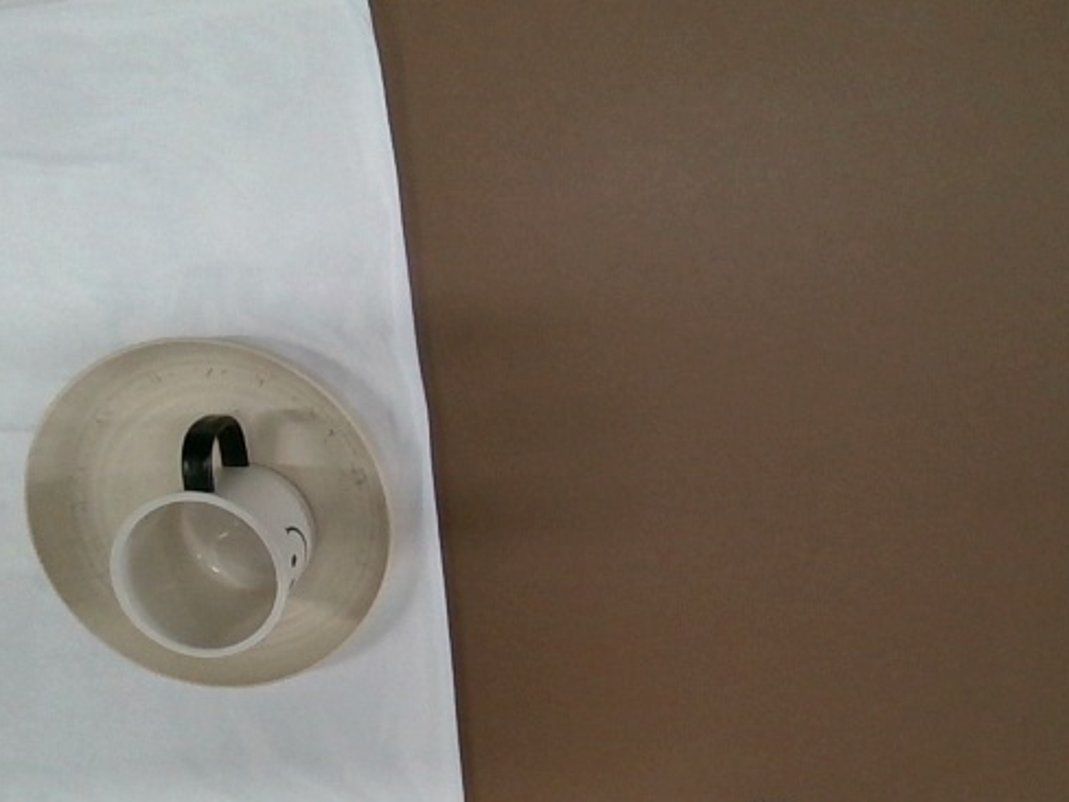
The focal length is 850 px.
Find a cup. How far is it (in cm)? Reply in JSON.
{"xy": [209, 559], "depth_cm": 55.1}
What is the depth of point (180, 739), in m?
0.58
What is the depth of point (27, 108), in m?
0.47
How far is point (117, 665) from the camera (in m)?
0.57
